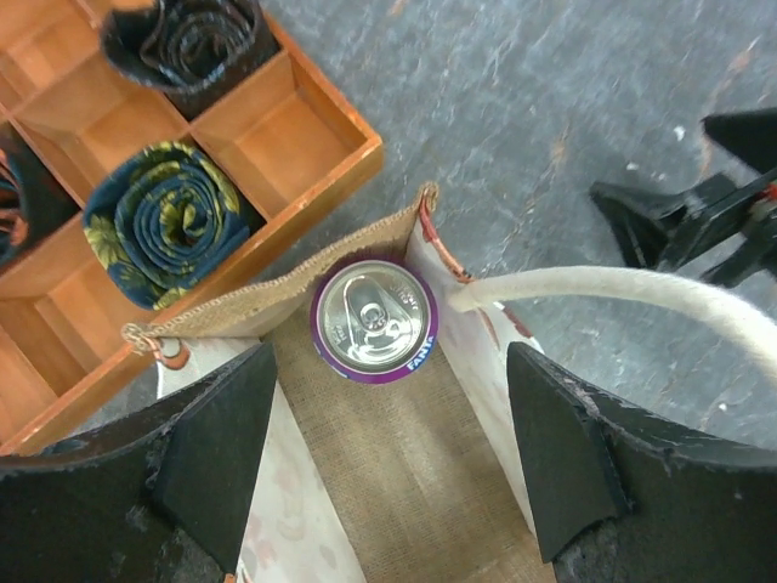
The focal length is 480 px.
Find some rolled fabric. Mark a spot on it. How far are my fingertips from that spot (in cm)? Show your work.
Where the fingertips would meet: pixel (388, 351), depth ≈ 14.9 cm
Rolled fabric: pixel (164, 225), depth ≈ 30.4 cm
Forward = object depth - fingertip depth = 30.4 - 14.9 = 15.5 cm
Right of the fingertips ≈ -14.7 cm
Down from the fingertips ≈ -6.1 cm
Total distance = √(forward² + right² + down²) = √(15.5² + (-14.7)² + (-6.1)²) = 22.2 cm
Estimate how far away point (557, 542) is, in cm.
10.1
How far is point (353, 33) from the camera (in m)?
0.360
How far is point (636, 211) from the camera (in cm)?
26.1
